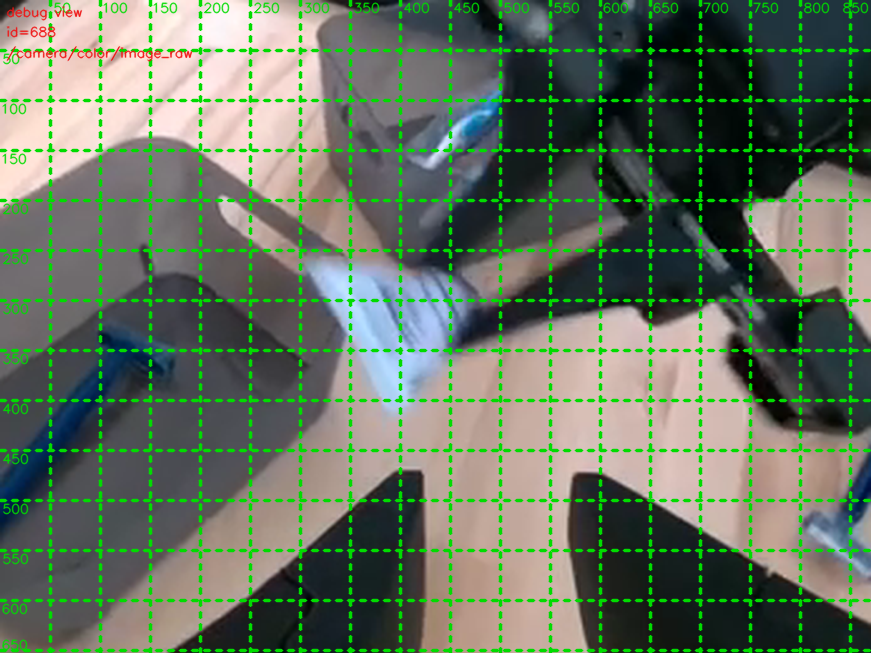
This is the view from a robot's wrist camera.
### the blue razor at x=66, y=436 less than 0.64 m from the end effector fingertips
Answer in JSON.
{"result": true}

